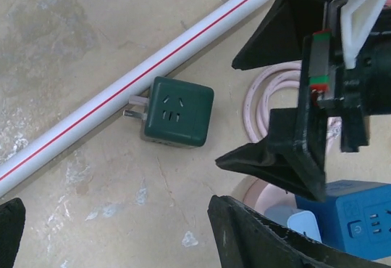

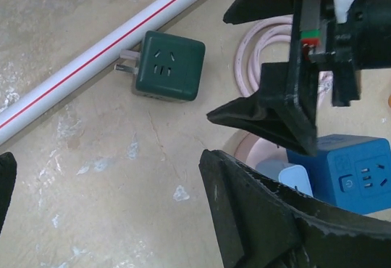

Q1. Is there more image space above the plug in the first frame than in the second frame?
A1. yes

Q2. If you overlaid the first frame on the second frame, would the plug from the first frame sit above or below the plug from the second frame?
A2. below

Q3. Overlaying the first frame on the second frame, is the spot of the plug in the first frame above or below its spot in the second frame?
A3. below

